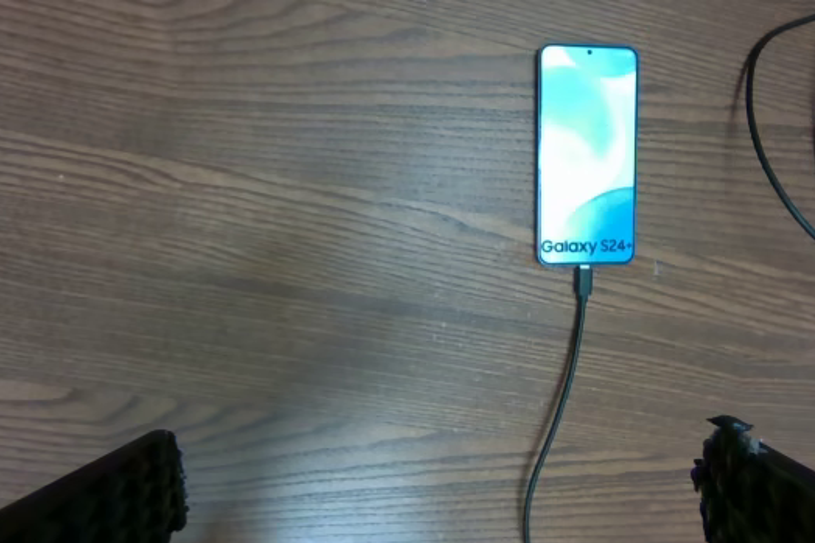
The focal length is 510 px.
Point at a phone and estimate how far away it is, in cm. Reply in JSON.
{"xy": [587, 72], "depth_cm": 36.0}
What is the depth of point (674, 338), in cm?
39.7
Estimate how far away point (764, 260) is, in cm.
40.3
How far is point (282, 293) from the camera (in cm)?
35.3
